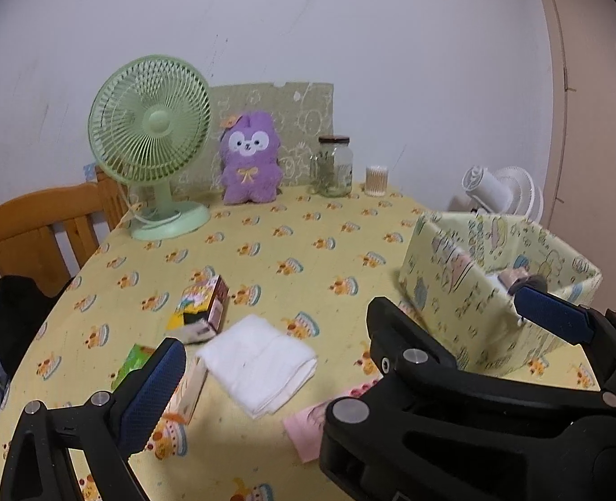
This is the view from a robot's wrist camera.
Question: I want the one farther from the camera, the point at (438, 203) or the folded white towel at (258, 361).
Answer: The point at (438, 203)

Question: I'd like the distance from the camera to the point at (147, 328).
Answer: About 10.3 inches

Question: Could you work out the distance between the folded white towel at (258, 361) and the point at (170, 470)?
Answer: About 4.5 inches

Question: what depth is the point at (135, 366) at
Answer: About 7.2 inches

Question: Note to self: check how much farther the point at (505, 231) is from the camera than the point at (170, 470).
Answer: About 6.4 inches

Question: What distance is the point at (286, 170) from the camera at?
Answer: About 27.9 inches

